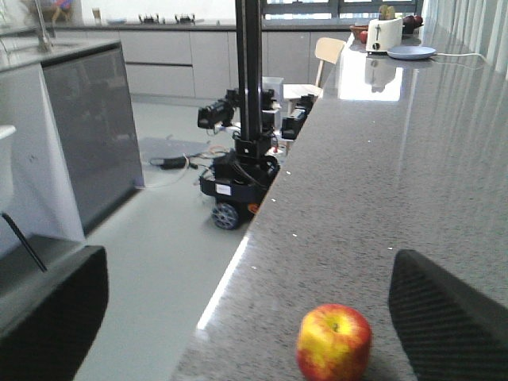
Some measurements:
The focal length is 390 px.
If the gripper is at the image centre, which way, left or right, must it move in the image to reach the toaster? right
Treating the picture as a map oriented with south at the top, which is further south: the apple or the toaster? the toaster
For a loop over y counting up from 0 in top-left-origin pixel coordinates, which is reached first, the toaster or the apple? the toaster
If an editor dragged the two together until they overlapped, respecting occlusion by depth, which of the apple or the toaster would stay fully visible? the apple
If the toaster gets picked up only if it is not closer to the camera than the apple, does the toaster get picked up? yes
